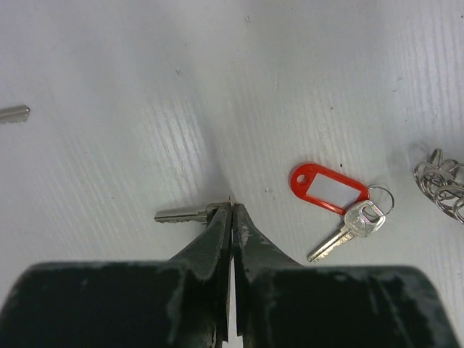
What's the range from the camera to the red-tagged key near (321, 186)?
Answer: 0.162 metres.
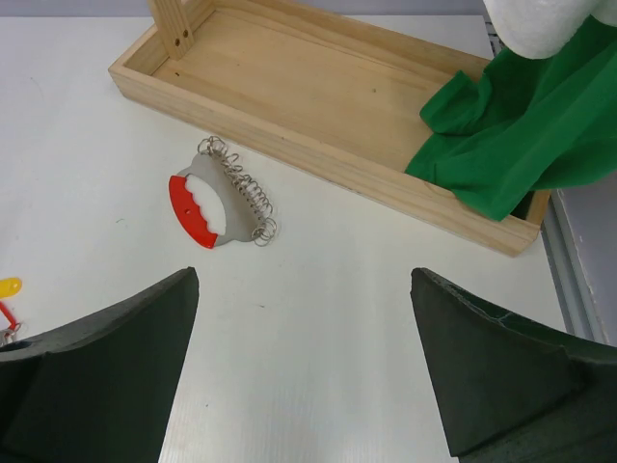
What's the range from the camera to the yellow-tagged key near (12, 285)?
Answer: 0.421 metres.
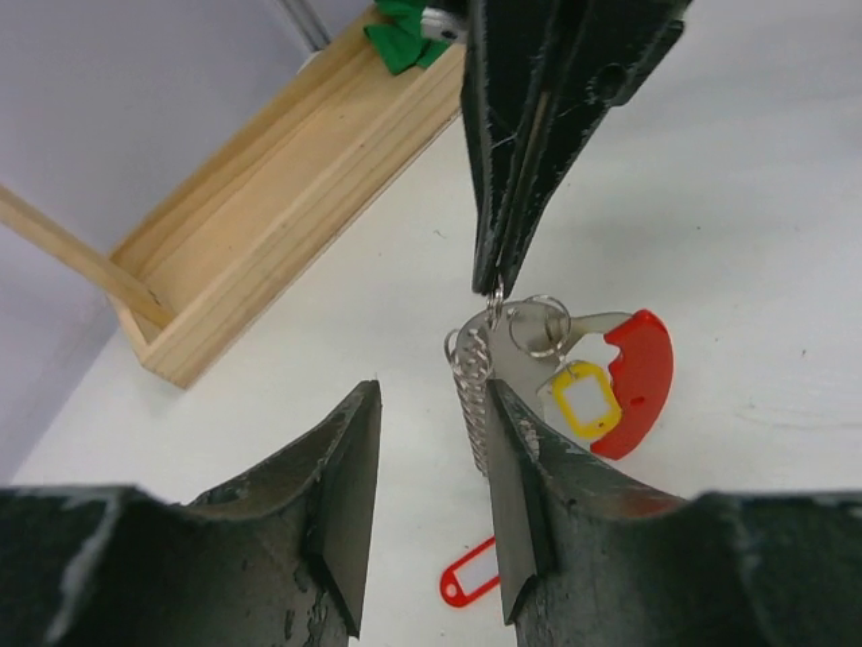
What's the range from the camera to the yellow-tagged key near (582, 391)?
Answer: 0.203 metres.
